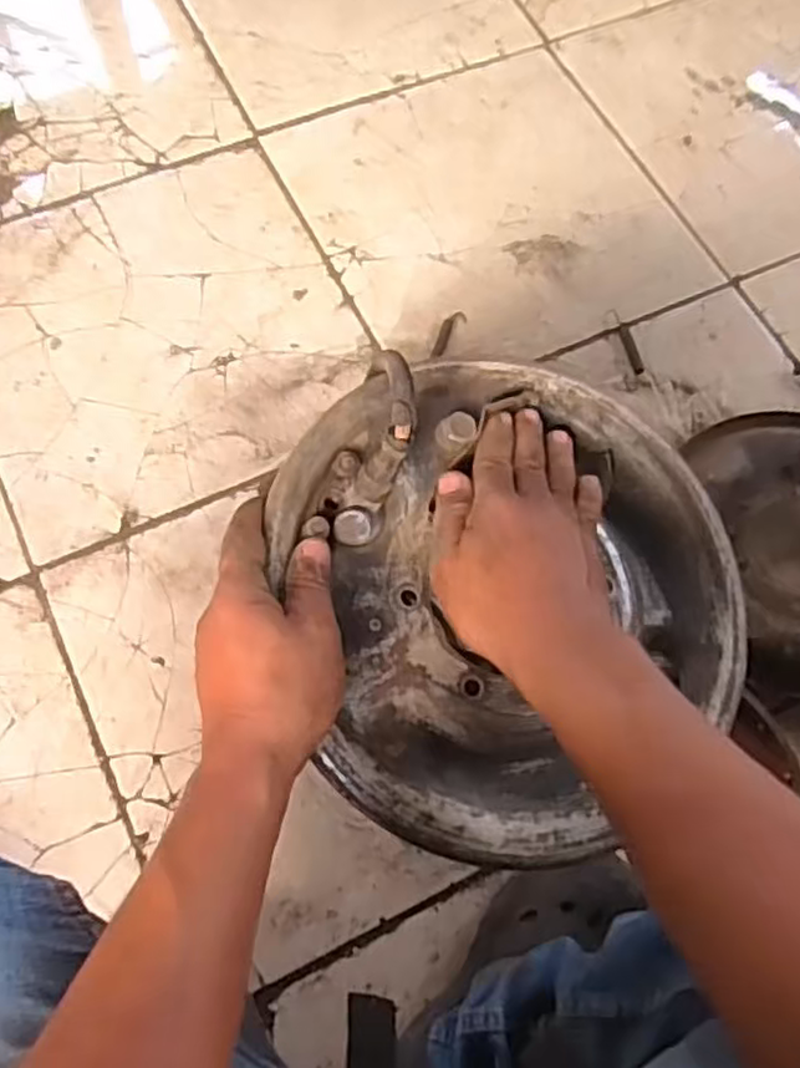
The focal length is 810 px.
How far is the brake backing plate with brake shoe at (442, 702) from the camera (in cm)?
42.8
